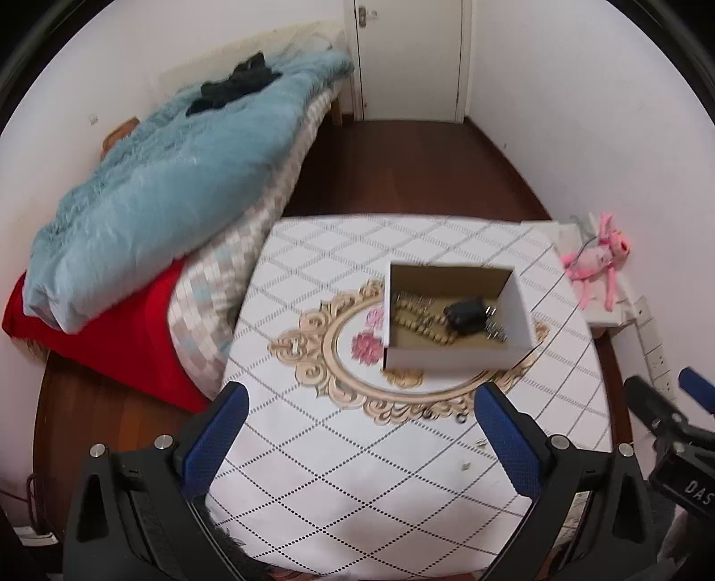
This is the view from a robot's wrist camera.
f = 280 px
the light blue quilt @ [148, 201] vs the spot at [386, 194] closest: the light blue quilt @ [148, 201]
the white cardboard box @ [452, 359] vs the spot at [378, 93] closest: the white cardboard box @ [452, 359]
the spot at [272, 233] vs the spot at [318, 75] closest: the spot at [272, 233]
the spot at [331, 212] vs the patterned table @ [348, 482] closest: the patterned table @ [348, 482]
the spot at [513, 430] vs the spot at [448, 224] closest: the spot at [513, 430]
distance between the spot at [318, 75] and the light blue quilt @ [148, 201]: 118.7 cm
